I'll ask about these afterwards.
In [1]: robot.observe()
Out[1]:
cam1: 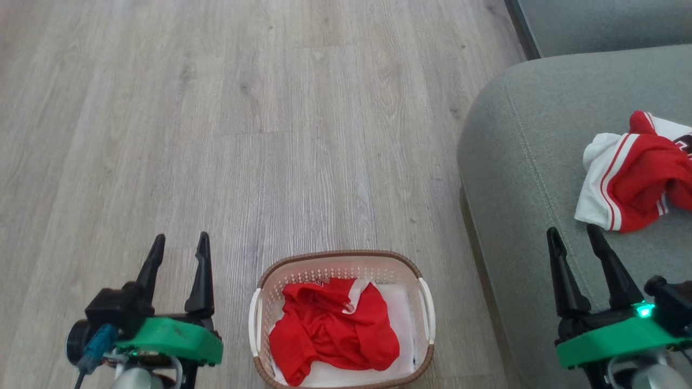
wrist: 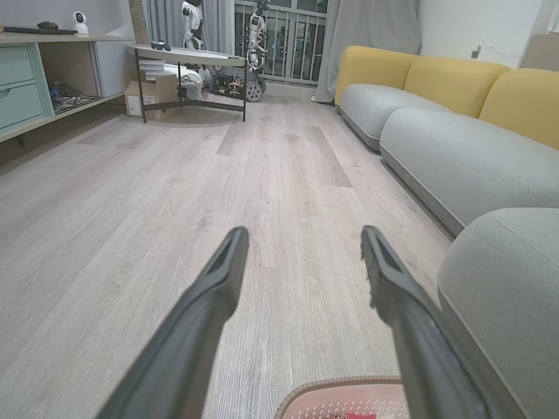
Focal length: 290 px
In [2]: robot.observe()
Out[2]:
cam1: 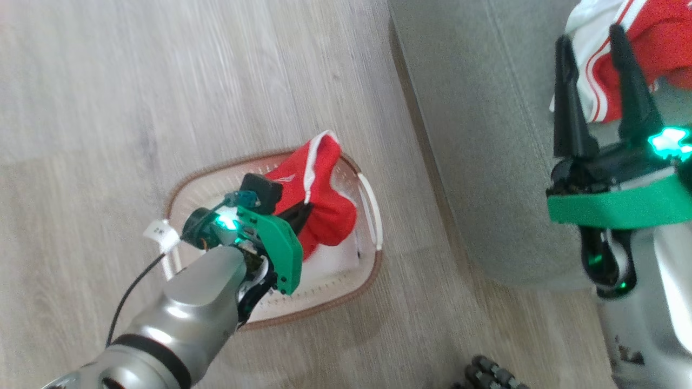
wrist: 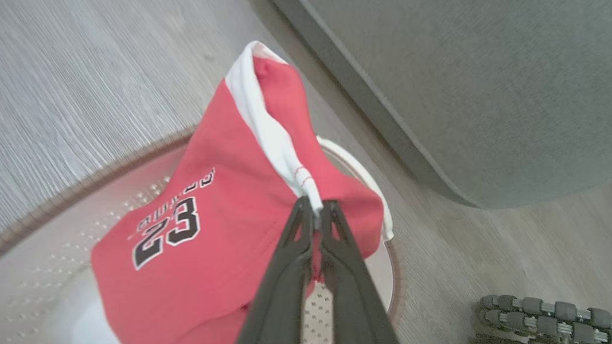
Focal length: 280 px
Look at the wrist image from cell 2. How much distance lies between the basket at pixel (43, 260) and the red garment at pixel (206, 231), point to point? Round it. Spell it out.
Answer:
Six inches.
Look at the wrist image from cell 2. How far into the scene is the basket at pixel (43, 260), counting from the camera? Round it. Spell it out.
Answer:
Eight inches.
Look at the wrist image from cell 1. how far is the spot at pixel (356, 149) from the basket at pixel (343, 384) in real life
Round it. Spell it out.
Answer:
Sixty-eight inches.
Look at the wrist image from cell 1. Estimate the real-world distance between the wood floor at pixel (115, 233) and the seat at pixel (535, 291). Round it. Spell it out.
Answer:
Forty-three inches.
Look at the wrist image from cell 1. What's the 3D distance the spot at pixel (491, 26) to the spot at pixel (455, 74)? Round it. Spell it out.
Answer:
Twenty-three inches.
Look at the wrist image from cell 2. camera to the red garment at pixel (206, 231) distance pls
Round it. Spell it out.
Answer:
Five inches.
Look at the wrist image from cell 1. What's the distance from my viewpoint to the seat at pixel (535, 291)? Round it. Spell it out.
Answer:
Seventeen inches.
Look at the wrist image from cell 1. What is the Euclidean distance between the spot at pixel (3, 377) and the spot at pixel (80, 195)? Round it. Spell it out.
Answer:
Twenty-nine inches.
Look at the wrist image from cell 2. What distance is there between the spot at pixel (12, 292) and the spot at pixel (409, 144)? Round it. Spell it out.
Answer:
Fifteen inches.
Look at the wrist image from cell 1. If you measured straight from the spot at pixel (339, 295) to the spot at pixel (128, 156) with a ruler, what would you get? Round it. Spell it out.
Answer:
Fifty-one inches.
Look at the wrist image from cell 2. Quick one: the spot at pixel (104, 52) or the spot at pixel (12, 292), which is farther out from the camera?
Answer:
The spot at pixel (104, 52).
